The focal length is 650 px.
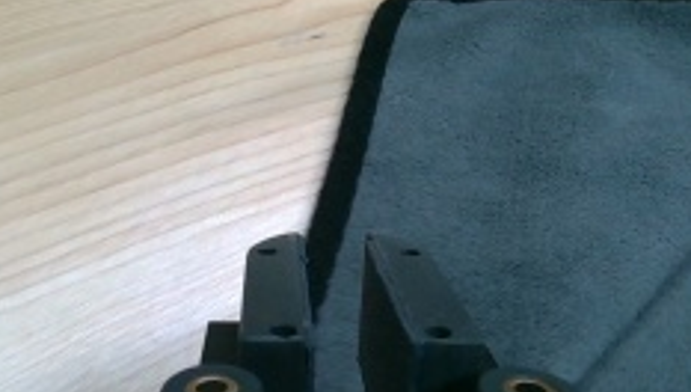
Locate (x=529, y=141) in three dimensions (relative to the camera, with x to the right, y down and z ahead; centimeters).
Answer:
(6.1, -1.8, 22.9)

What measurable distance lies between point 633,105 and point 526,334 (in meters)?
0.111

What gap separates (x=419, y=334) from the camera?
7.9 centimetres

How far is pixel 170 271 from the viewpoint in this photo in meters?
0.160

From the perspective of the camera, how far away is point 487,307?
186 millimetres

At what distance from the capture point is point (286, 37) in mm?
230

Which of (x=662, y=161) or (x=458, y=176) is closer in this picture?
(x=458, y=176)

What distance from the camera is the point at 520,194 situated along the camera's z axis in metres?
0.215

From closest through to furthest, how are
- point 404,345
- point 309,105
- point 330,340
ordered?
1. point 404,345
2. point 330,340
3. point 309,105

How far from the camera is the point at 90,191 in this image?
0.551 feet

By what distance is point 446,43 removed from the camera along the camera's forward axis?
0.824ft

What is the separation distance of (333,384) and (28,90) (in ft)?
0.400

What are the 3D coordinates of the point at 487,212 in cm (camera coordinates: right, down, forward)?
(4.3, 0.6, 20.7)

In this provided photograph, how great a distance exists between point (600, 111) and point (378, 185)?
96 mm

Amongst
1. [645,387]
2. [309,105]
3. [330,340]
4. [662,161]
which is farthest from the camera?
[662,161]

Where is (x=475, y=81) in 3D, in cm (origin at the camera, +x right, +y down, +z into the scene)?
(4.6, -4.0, 24.3)

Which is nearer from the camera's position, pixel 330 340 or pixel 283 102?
pixel 330 340

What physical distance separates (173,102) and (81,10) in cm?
4.9

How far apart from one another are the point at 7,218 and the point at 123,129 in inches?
1.70

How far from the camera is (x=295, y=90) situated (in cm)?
21.4

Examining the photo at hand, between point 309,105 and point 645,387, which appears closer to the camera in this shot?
point 645,387

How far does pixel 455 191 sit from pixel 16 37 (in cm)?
14.6

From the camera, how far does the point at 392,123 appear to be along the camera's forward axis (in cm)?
22.0
